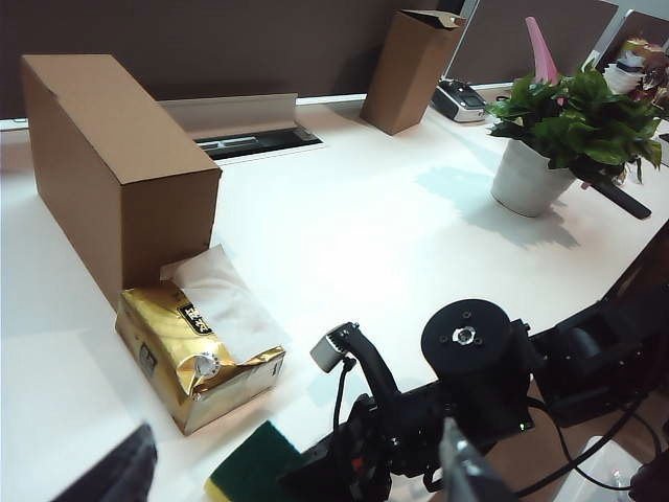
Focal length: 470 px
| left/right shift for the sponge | 0.069 meters to the left |
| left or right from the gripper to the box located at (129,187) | left |
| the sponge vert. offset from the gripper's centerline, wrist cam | 0.260 meters down |
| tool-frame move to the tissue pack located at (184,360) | 0.129 meters to the left, then 0.199 meters down, then 0.245 meters forward |
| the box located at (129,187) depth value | 0.384 meters |
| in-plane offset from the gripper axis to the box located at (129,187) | 0.166 meters to the left, then 0.061 meters down |
